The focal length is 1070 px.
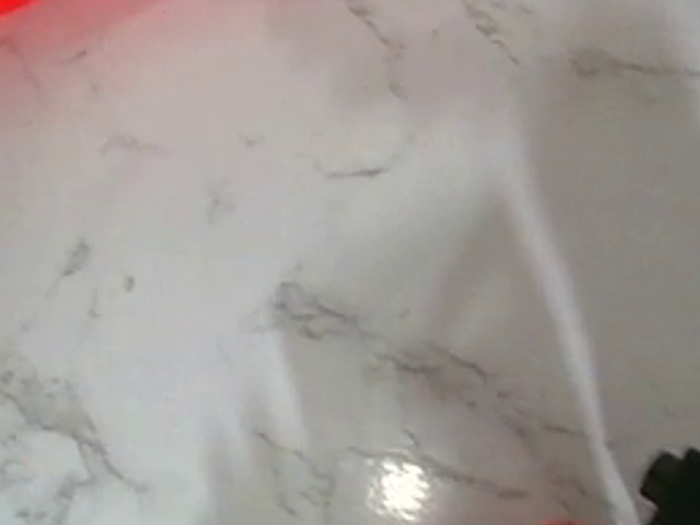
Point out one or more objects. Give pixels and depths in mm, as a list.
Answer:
- table (271, 120): 296 mm

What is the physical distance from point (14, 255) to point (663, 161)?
21.3cm

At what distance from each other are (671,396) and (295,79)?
135 millimetres

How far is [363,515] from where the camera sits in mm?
253

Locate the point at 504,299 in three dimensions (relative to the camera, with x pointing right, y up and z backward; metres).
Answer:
(0.035, -0.008, -0.245)

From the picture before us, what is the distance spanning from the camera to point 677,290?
223 mm

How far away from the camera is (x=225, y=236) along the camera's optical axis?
0.296 m

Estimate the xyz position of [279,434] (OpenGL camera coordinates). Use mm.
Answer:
(-18, -44, -272)

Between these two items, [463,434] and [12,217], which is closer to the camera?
[463,434]

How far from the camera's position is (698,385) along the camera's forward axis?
216mm

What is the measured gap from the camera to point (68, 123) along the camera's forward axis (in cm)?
34.5

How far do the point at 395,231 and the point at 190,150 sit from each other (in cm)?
7.9

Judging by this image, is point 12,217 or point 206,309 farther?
point 12,217

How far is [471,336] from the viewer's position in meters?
0.247

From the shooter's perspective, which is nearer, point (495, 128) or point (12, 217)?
point (495, 128)

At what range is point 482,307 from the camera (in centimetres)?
24.7

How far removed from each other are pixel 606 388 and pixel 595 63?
0.074 meters

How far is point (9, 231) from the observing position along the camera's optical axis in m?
0.350
